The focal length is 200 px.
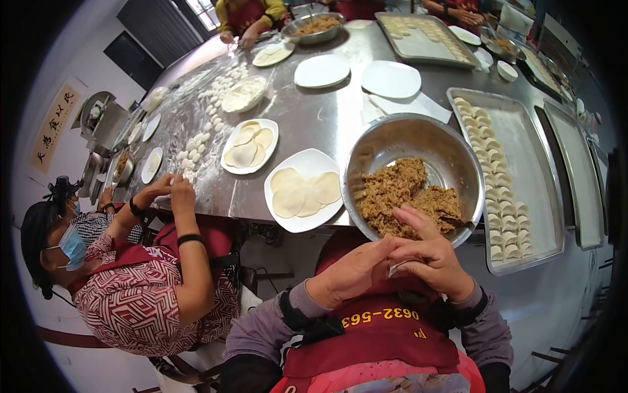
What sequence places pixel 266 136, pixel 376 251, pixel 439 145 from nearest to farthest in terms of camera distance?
pixel 376 251 < pixel 439 145 < pixel 266 136

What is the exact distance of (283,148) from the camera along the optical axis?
51.5 centimetres

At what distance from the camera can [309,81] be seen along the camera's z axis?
1.793ft

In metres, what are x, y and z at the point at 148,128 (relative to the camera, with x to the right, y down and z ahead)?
(-0.958, -0.417, 0.773)

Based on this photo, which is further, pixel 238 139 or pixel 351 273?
pixel 238 139

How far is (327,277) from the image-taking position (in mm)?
247

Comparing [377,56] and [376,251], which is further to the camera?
[377,56]

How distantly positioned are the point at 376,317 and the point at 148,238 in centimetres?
113.5

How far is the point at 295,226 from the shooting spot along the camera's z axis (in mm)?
420

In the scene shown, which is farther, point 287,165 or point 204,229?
point 204,229

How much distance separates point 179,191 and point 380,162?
500mm

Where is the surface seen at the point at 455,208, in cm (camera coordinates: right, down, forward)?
(27.3, 1.1, 32.7)

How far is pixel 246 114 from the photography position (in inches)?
23.24

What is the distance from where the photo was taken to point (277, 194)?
17.87 inches

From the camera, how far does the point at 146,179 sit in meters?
0.636

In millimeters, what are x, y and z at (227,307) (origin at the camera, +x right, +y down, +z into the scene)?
(-259, 303, 482)

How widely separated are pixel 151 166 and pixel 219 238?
525 mm

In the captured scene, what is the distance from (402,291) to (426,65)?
0.628 metres

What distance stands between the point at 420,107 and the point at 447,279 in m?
0.444

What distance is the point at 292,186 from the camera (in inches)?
17.77

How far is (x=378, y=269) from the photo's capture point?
0.885ft

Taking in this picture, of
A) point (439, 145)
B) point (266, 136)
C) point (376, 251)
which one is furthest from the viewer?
point (266, 136)

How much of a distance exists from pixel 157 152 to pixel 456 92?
3.709 ft
